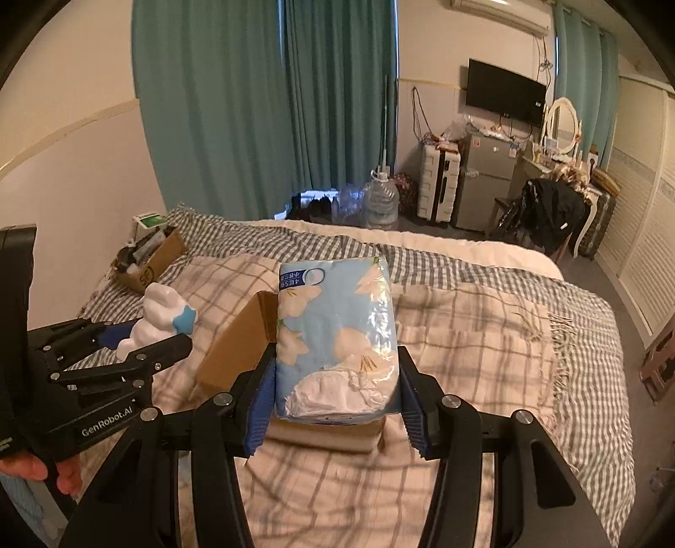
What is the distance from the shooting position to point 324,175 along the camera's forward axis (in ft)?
7.86

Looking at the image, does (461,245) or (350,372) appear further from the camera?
(461,245)

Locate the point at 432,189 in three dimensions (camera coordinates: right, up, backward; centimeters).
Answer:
(72.9, 70.4, -180.4)

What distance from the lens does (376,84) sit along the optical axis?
1.67m

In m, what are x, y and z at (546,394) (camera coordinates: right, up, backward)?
(0.363, -0.195, -0.311)

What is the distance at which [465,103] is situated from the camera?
1585 millimetres

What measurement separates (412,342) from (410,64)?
2204 mm

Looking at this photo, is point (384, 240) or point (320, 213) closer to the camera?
point (384, 240)

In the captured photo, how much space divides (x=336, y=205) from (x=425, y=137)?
3.263 feet

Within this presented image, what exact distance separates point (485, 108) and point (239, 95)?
1.88 m

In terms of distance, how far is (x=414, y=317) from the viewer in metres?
0.45

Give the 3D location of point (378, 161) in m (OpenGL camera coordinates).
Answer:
(0.371, 1.087, -2.143)

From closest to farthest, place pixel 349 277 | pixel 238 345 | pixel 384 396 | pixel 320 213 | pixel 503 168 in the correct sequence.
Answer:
pixel 384 396 → pixel 349 277 → pixel 238 345 → pixel 503 168 → pixel 320 213

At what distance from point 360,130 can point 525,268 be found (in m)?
1.88

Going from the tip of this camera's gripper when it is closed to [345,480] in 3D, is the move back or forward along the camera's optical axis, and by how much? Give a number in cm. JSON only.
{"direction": "forward", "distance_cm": 13.6}

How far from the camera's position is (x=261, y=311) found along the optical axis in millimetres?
424

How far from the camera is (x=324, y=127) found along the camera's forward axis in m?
2.05

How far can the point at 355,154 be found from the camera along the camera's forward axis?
2.13 metres

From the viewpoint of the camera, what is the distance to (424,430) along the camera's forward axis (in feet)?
0.22

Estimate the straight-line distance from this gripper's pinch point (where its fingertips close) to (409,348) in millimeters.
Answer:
318

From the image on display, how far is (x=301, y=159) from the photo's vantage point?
2230mm

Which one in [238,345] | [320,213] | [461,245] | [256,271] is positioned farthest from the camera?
[320,213]

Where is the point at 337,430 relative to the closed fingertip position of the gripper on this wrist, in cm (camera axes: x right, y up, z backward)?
(-0.1, -12.5, -12.2)

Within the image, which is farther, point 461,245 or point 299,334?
point 461,245

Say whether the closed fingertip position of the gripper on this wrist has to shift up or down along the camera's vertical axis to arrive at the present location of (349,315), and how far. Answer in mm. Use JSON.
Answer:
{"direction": "up", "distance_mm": 23}

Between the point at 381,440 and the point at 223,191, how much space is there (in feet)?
4.88

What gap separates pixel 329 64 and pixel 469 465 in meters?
2.46
